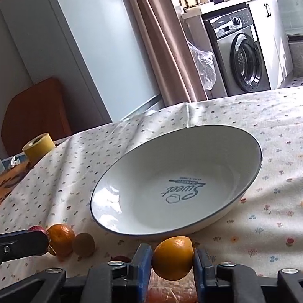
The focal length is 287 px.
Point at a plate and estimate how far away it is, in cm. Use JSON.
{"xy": [128, 190], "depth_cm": 37.1}
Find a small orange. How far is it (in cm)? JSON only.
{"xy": [173, 257], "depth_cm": 12.9}
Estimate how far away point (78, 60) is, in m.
1.03
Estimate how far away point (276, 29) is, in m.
2.18
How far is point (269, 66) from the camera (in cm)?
210.6
